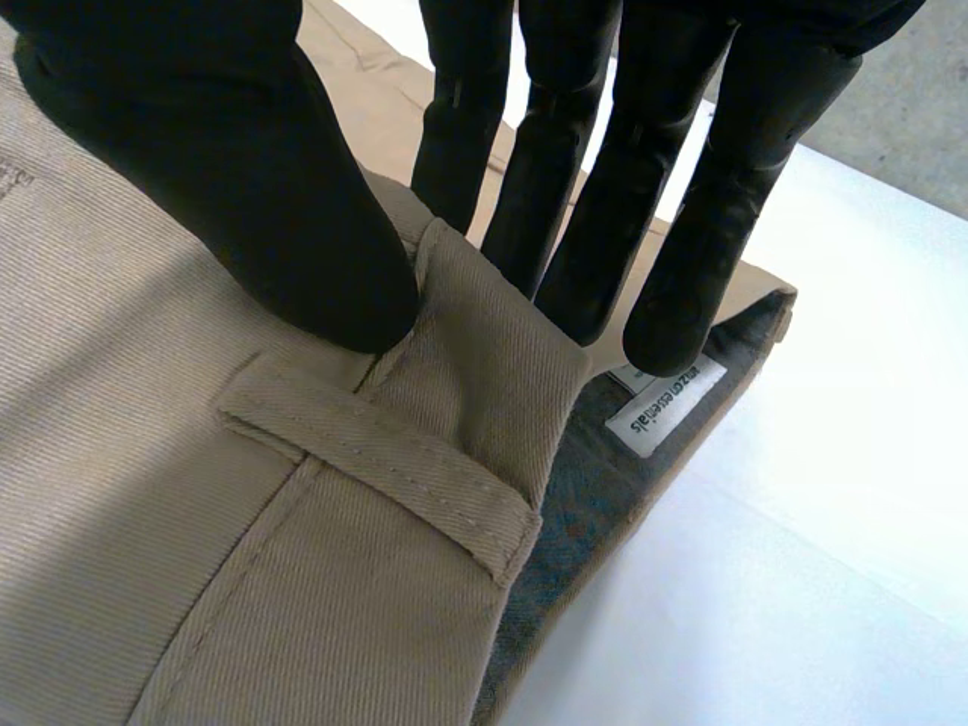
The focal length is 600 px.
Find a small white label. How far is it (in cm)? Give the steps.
Pixel: (654, 415)
Edge pixels: (651, 382), (685, 417)
Apparent size = √((685 - 651)² + (417 - 382)²) = 49 px
True size ≈ 1.7 cm
Depth = focal length × true size / apparent size = 600 × 1.7 / 49 = 20.8 cm
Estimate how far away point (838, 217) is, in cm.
44.1
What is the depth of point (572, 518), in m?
0.168
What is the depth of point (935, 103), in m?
0.538
